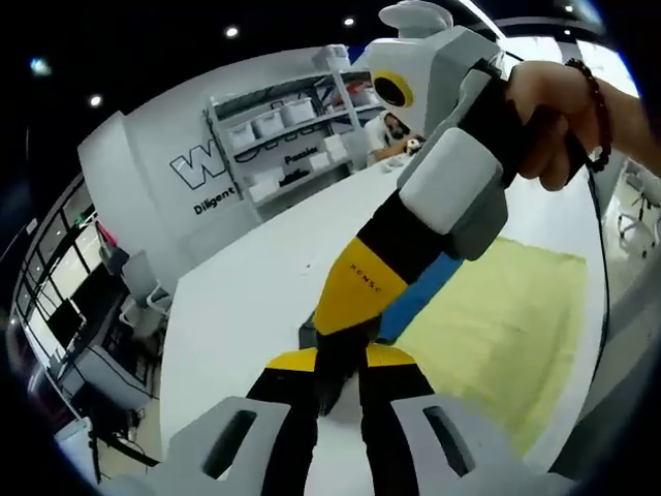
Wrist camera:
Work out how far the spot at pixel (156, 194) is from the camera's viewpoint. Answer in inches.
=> 71.3
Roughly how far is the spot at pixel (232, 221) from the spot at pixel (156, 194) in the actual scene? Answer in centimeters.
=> 174.2
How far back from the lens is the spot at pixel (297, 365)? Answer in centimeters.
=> 8.5
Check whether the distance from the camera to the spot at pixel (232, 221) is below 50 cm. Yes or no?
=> No.
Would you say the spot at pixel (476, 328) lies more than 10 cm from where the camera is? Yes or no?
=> Yes.
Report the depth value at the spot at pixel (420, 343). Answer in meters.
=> 0.251
